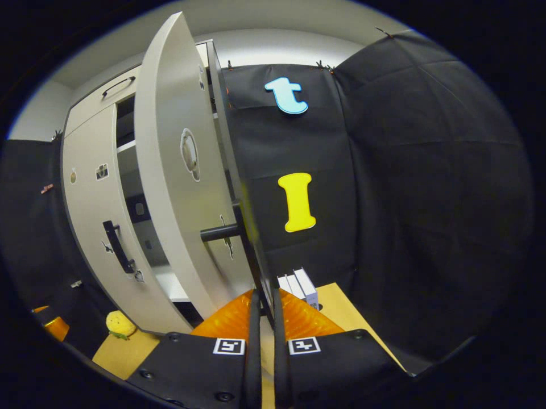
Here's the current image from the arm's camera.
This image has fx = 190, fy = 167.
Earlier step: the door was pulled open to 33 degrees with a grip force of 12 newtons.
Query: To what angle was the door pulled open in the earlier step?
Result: The door was pulled open to 33 degrees.
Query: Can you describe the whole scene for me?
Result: A wide fisheye view shows a pale cabinet with dark handles and an open door, next to black cloth hung up as a backdrop. A blue letter and a yellow letter are fixed to the cloth. A black gripper with orange fingers and square black-and-white markers reaches in from the bottom.
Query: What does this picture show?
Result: It shows a robotic gripper in front of a pale cabinet with its door open, with black cloth hanging beside it.
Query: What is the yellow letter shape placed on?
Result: The yellow letter shape is on the black cloth backdrop.
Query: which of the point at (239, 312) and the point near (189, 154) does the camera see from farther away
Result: point near (189, 154)
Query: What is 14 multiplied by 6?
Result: It is 84.
